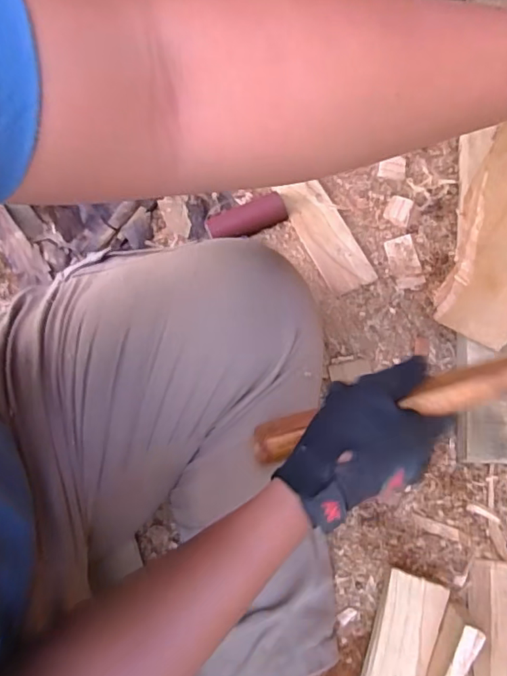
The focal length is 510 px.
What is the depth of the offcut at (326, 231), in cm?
67.6
